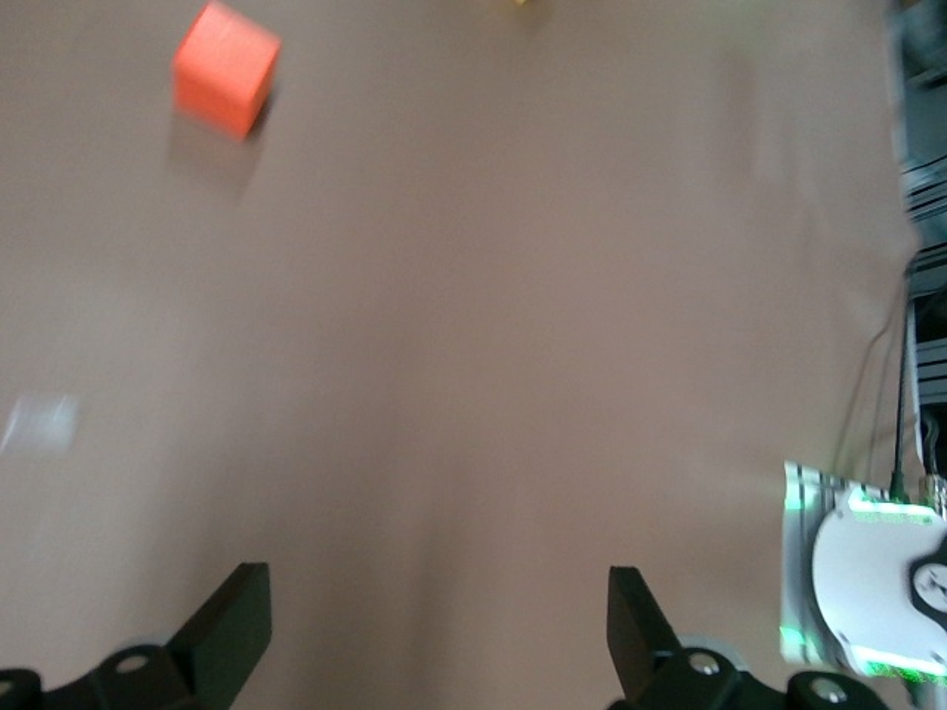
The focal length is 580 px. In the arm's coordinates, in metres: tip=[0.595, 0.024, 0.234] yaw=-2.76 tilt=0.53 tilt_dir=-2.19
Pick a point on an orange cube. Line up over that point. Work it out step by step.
Orange cube: pixel (225, 58)
Spot straight below the gripper: (305, 520)
Gap right in the image ≈ -0.068 m
Gap up in the image ≈ 0.289 m
Image right, in the arm's axes = (cos(yaw), sin(yaw)) = (cos(-2.76), sin(-2.76)) = (-0.928, -0.372)
Image up, in the arm's axes = (-sin(yaw), cos(yaw)) = (0.372, -0.928)
Move = gap right * image right + gap up * image up = -0.068 * (-0.928, -0.372) + 0.289 * (0.372, -0.928) = (0.171, -0.243) m
Goal = tip + move = (0.595, 0.024) + (0.171, -0.243) = (0.766, -0.219) m
Length of the move = sqrt(0.171^2 + (-0.243)^2) = 0.297 m
Lined up already (within 0.02 m)? 0.297 >= 0.02, so no
